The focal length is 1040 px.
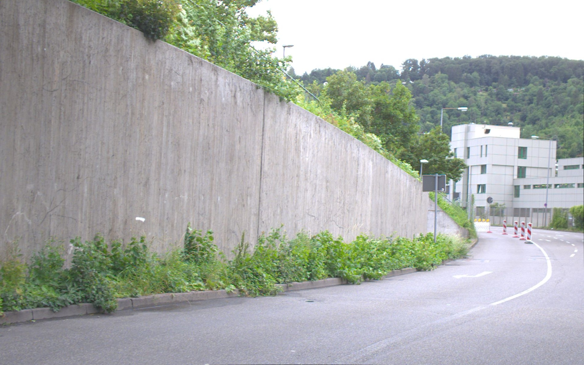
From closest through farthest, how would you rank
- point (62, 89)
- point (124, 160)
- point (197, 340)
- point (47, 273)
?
point (197, 340), point (47, 273), point (62, 89), point (124, 160)

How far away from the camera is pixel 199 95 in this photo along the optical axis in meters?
17.2

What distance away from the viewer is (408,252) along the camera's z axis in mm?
26920

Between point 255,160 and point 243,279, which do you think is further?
point 255,160

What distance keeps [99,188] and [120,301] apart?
2688 millimetres

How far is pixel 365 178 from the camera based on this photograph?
27447 millimetres

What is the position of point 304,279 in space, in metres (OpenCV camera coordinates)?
(0.25, 1.76, 18.36)

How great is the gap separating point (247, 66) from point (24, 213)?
7.79 metres

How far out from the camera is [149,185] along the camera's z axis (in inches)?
625

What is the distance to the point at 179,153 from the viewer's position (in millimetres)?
16705

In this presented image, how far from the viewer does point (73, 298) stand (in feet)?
38.3

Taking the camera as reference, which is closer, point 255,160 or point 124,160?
point 124,160

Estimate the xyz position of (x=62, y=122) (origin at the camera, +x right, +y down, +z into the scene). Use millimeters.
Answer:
(-3007, -740, 13797)

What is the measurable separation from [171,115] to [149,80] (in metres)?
0.82

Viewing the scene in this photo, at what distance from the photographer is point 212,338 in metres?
10.3

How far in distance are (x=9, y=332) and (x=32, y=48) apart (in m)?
4.31

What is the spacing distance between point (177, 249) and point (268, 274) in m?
1.49

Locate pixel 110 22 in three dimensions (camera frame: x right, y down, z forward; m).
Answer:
(-2.54, -2.20, 14.75)

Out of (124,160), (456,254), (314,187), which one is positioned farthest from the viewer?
(456,254)

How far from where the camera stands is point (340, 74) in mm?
52004

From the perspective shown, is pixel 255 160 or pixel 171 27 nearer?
pixel 171 27

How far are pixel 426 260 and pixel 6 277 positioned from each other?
59.2 feet

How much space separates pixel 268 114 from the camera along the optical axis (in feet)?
65.5
